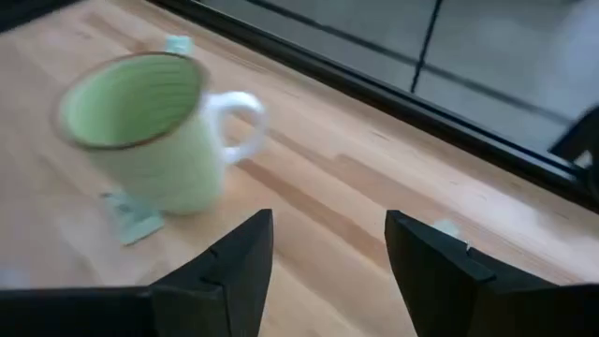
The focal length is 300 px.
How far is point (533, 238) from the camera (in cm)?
22.6
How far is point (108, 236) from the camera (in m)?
0.242
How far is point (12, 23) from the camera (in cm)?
45.3
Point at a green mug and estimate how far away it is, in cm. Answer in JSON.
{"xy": [142, 116], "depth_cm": 21.4}
